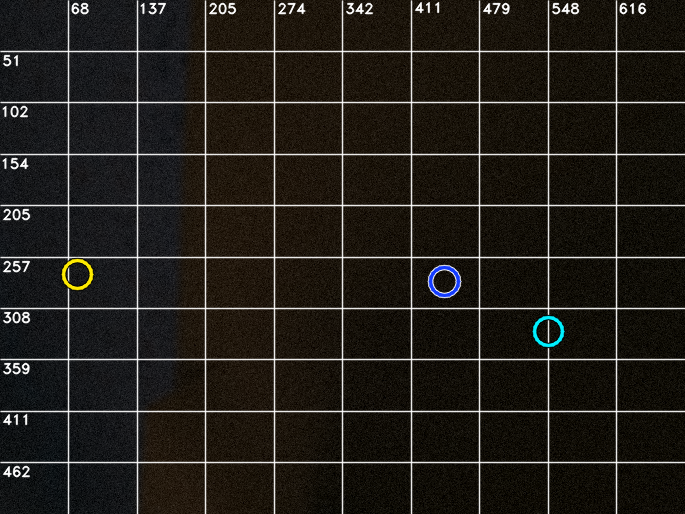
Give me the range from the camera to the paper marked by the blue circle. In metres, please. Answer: 0.067 metres
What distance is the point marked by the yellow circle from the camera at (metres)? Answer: 0.122 metres
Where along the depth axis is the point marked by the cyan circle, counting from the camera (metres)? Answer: 0.061 metres
